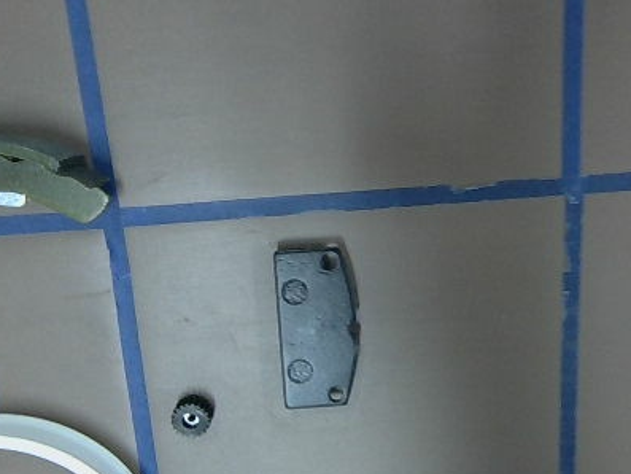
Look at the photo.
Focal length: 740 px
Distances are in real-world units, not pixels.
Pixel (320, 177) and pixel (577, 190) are six inches apart.
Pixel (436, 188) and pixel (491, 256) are two inches apart.
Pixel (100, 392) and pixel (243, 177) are six inches apart.
